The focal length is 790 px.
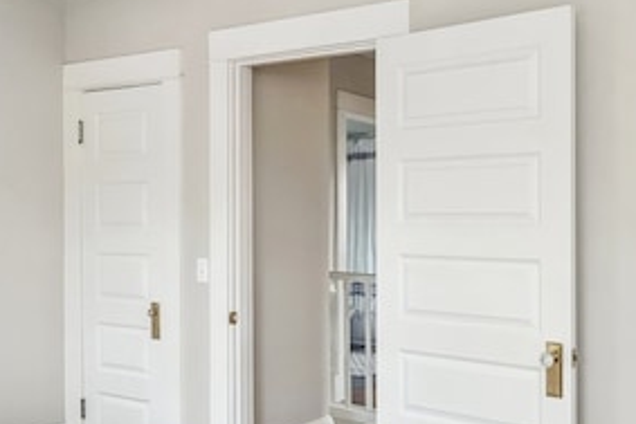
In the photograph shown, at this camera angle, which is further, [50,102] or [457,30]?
[50,102]

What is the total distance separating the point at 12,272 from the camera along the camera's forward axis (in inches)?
162

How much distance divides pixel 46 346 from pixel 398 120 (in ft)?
7.90

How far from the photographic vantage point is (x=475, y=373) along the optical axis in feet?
9.24

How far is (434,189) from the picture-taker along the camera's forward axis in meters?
2.94

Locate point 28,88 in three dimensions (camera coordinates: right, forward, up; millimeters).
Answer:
(-1507, 4232, 631)

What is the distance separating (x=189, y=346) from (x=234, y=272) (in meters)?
0.47

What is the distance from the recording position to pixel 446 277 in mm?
2903

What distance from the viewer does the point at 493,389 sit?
2.76m

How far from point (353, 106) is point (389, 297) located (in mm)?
2596

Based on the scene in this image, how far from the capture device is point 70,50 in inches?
173

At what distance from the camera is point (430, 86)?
116 inches

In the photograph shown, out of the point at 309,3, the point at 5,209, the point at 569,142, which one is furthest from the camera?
the point at 5,209

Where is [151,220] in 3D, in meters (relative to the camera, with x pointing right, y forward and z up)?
(-0.83, 4.01, -0.05)

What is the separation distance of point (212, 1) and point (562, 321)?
7.30 ft

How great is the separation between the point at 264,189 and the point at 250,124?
43 centimetres

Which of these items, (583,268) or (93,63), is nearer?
(583,268)

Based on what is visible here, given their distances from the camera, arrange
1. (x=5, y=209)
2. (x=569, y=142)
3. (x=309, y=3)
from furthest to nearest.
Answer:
(x=5, y=209), (x=309, y=3), (x=569, y=142)

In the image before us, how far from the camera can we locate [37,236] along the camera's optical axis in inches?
167

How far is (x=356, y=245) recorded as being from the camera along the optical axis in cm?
800

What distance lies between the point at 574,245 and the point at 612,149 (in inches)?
14.0

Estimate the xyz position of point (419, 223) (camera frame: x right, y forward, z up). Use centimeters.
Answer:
(39, 299, -5)
